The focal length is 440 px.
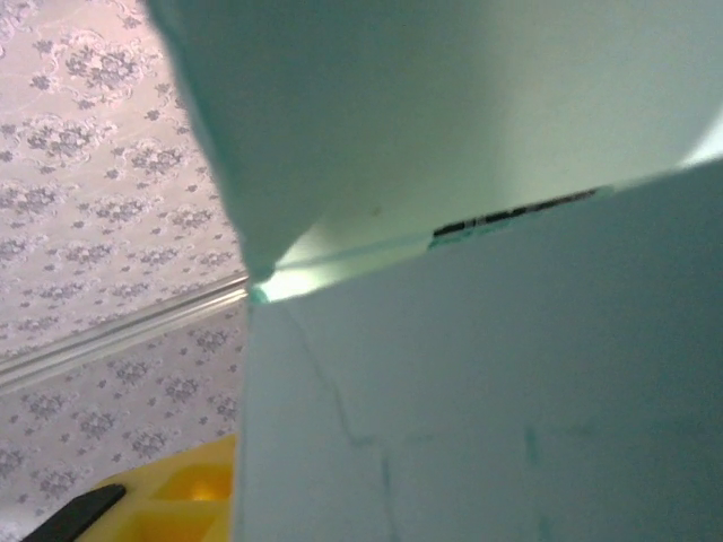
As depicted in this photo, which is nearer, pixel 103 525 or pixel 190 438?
pixel 103 525

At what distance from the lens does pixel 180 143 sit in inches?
17.88

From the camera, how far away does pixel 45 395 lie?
67.3 centimetres

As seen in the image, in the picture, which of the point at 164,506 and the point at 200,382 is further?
the point at 200,382

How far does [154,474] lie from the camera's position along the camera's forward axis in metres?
0.069

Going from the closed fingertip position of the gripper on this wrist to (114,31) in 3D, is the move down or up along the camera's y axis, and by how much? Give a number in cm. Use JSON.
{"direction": "up", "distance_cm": 22.1}

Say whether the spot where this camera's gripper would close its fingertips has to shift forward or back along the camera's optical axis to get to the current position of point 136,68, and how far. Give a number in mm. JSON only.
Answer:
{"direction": "forward", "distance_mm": 274}

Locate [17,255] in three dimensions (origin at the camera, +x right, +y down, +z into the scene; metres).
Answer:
(-0.389, -0.018, 0.492)

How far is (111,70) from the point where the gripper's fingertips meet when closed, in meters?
0.394

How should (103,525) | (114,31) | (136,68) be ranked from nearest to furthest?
1. (103,525)
2. (114,31)
3. (136,68)

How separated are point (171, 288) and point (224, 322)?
0.101 m

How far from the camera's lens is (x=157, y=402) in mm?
675

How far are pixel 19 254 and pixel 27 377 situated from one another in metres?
0.291

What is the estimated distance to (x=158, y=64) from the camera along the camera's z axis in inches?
14.69

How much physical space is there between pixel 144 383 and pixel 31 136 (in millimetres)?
427

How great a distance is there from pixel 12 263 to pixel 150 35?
328mm

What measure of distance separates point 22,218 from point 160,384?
13.11 inches

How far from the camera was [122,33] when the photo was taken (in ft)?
1.113

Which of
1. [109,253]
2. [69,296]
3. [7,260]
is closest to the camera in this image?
[7,260]

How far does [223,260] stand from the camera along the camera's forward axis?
0.680 m

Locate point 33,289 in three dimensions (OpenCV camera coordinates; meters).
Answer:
(-0.416, 0.023, 0.551)

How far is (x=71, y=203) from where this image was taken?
462mm

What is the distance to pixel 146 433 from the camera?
65.6 centimetres

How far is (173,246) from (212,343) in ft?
0.632

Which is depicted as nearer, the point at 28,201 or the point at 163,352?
the point at 28,201

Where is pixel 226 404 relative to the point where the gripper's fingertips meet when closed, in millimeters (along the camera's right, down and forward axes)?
(-211, 170, 583)

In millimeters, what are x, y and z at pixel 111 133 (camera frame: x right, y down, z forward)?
(-236, -129, 410)
